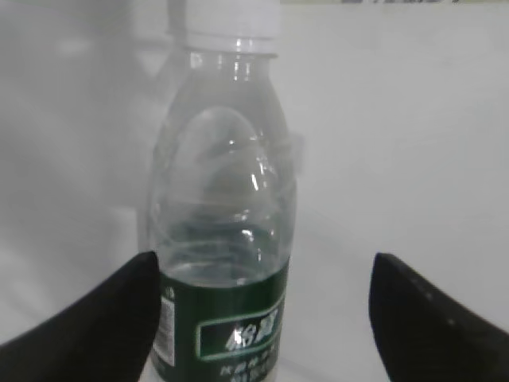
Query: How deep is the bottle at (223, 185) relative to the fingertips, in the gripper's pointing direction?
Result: 0.071m
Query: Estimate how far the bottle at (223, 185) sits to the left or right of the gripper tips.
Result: Left: 0.018m
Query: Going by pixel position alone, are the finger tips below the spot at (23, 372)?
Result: No
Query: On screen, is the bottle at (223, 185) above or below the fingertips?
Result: Above
